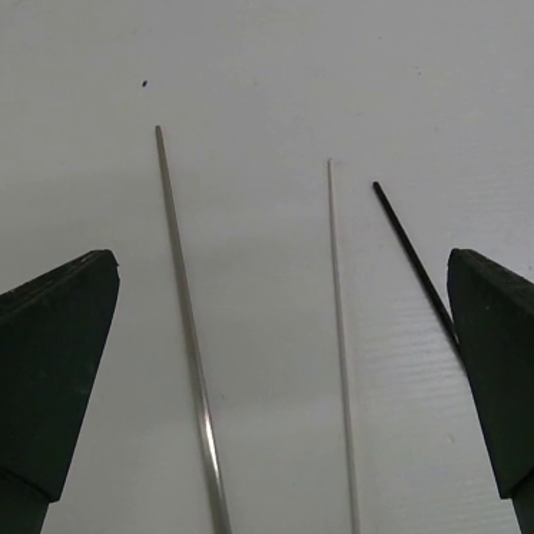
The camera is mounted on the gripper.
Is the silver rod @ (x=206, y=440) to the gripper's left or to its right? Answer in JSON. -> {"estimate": "left"}
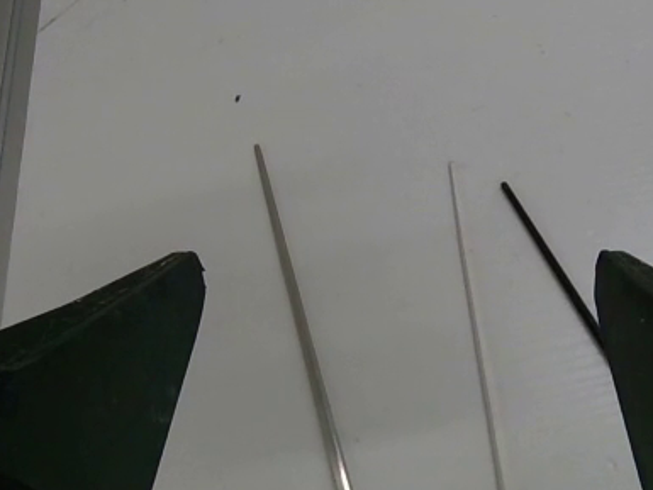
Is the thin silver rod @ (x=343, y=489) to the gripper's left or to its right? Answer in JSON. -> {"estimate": "left"}
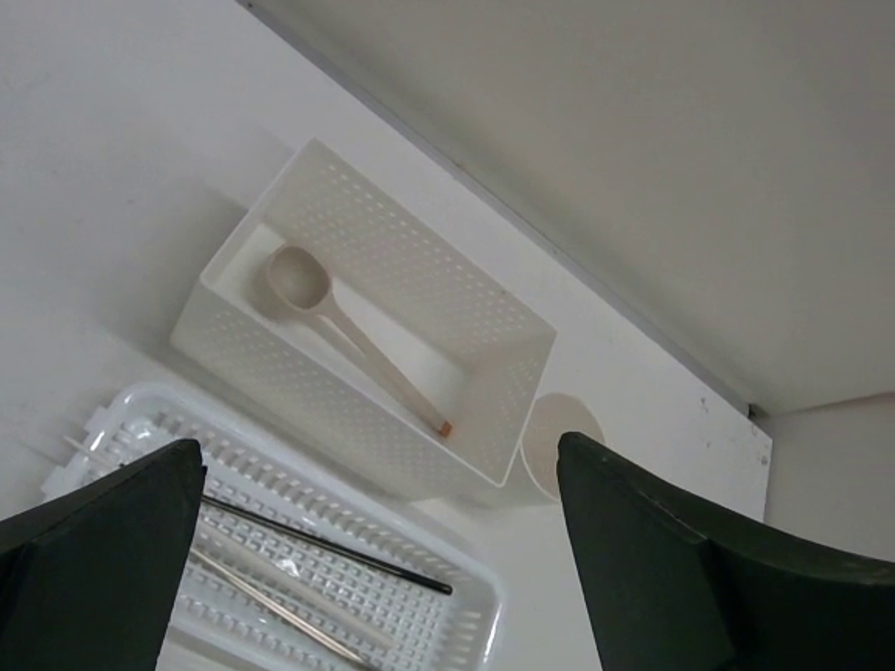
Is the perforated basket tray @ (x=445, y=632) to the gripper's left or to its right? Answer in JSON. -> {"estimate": "right"}
